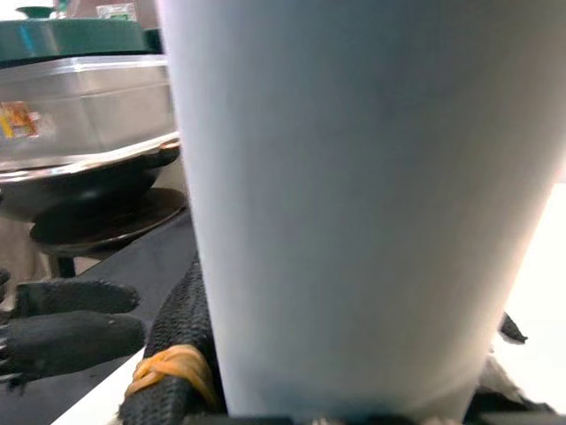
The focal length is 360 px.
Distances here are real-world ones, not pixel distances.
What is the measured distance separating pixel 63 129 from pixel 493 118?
1.721 feet

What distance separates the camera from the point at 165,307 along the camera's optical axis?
0.074 meters

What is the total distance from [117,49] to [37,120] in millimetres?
140

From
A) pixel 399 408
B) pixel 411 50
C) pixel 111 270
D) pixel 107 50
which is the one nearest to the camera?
pixel 411 50

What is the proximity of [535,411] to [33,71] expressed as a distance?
519 mm

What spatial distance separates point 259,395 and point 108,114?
511 millimetres

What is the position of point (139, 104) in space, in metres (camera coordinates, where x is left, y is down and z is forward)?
(0.211, -0.151, 0.523)

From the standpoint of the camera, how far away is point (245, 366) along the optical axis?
0.064 m

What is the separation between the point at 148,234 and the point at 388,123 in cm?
46.4

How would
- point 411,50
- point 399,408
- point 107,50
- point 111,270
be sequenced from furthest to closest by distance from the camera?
1. point 107,50
2. point 111,270
3. point 399,408
4. point 411,50

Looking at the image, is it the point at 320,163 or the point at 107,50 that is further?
the point at 107,50

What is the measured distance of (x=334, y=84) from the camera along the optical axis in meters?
0.040

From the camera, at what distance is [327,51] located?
3.9 cm

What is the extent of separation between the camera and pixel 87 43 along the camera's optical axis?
0.447 meters

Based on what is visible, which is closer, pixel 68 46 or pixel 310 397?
pixel 310 397

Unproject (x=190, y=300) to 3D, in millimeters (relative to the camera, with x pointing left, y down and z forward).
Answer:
(19, 19, 74)

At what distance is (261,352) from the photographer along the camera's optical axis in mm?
61

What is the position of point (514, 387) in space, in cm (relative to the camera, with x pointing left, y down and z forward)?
(-4.2, 3.2, 6.5)

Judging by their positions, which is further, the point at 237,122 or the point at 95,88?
the point at 95,88

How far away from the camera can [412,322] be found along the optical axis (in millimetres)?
52

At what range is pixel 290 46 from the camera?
40 millimetres

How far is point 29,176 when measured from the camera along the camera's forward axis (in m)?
0.443

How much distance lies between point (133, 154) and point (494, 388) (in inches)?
20.11
